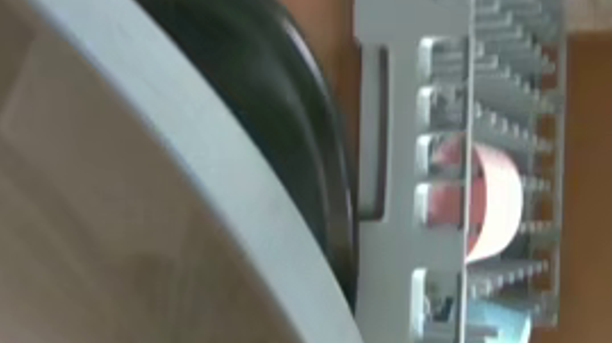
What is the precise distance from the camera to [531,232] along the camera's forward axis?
3.331ft

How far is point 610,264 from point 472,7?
63.9 centimetres

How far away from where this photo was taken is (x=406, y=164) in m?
0.610

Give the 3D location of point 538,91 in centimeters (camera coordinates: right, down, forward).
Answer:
(31.3, -10.7, 97.8)

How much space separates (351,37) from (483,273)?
34.1 cm

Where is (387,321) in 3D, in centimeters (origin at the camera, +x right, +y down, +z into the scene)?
(6.8, 12.5, 60.4)

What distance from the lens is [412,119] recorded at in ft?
2.006

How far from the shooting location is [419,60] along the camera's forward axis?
0.612m

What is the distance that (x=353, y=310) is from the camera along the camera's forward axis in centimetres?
61.4

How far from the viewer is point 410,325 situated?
0.595 metres

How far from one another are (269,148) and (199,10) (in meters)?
0.113

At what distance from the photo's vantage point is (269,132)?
0.511 m

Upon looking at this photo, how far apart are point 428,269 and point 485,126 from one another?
0.223 m

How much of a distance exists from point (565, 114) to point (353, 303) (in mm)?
688

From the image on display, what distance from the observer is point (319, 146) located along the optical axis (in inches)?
21.96

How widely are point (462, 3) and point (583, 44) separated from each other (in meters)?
0.646

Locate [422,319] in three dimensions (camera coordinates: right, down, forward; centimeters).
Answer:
(9.6, 12.2, 59.8)

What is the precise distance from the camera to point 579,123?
1137 mm
